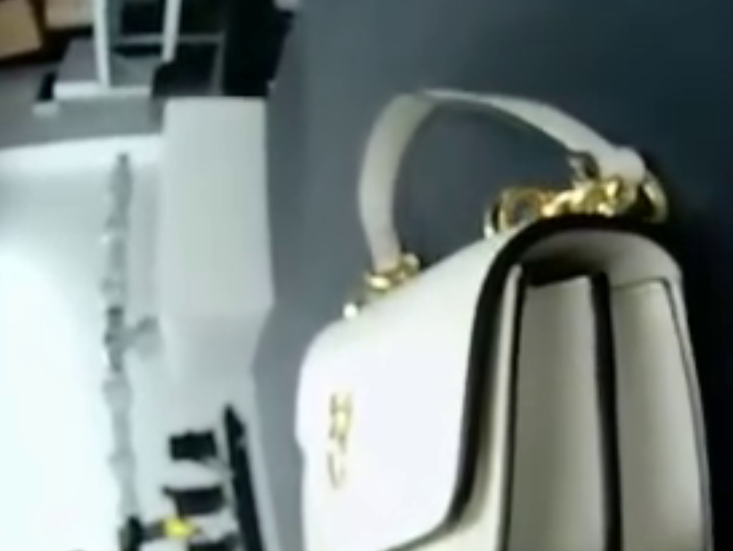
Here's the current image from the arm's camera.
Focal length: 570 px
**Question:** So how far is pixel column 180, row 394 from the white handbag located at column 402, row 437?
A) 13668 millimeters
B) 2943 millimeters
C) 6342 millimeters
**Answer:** B)

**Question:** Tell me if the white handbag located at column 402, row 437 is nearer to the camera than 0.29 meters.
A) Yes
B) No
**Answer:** A)

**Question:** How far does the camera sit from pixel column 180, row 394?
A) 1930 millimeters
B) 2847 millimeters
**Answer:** B)

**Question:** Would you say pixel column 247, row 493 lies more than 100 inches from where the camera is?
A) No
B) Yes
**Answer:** A)

